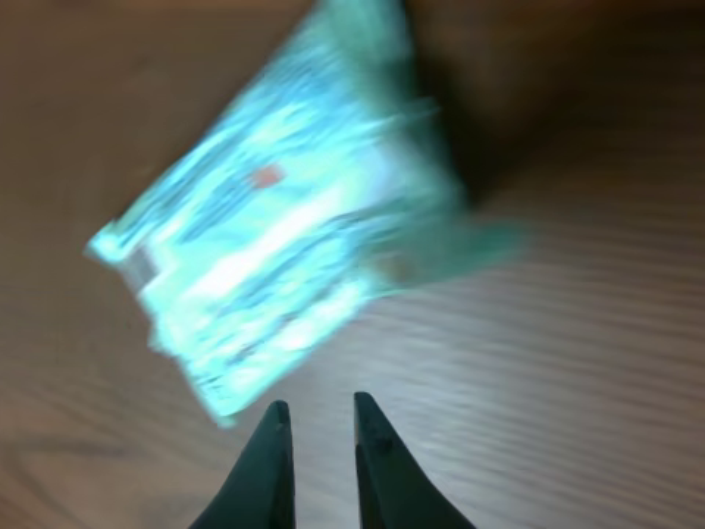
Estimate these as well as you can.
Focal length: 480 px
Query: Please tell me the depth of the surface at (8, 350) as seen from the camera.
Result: 21.4 centimeters
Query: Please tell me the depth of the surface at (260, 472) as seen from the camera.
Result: 6.6 centimeters
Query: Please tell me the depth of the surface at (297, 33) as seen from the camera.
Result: 13.4 centimeters
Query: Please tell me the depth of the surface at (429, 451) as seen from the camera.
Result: 16.2 centimeters
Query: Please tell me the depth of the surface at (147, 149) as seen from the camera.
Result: 15.9 centimeters
